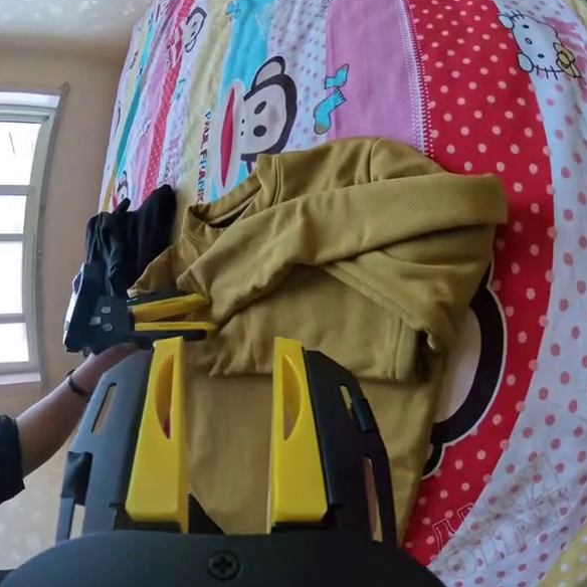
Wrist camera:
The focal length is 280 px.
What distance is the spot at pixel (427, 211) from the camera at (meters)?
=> 0.20m
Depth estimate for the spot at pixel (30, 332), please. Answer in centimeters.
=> 120cm
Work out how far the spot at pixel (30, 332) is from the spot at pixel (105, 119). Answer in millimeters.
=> 1408mm
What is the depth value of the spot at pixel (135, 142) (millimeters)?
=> 748mm
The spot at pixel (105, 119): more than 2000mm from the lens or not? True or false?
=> False
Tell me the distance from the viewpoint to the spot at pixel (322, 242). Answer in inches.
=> 10in
